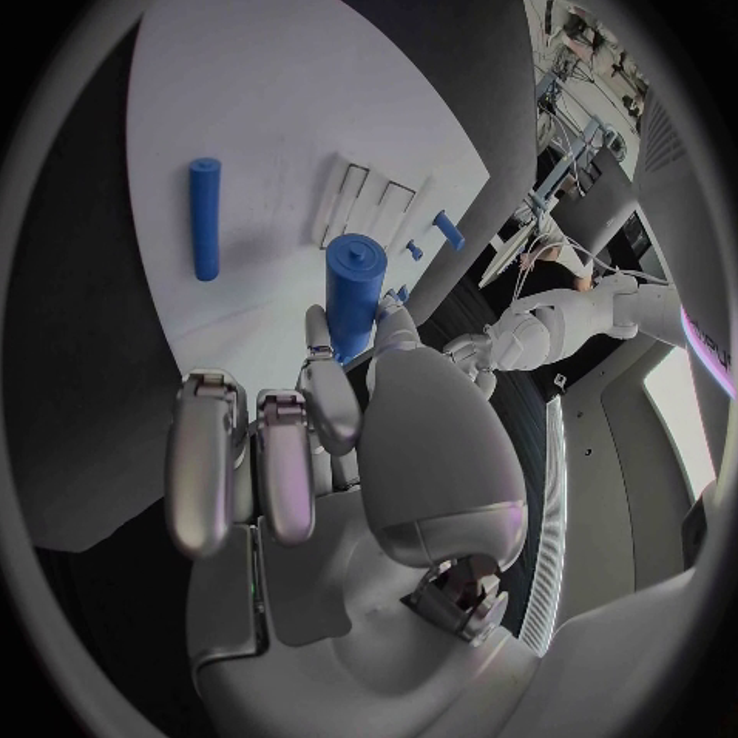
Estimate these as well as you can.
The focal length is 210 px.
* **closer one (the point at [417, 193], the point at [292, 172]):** the point at [292, 172]
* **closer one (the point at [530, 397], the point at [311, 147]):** the point at [311, 147]
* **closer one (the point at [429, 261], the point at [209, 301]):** the point at [209, 301]
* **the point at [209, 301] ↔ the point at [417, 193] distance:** 20 cm
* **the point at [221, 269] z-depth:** 10 cm
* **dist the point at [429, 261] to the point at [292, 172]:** 31 cm
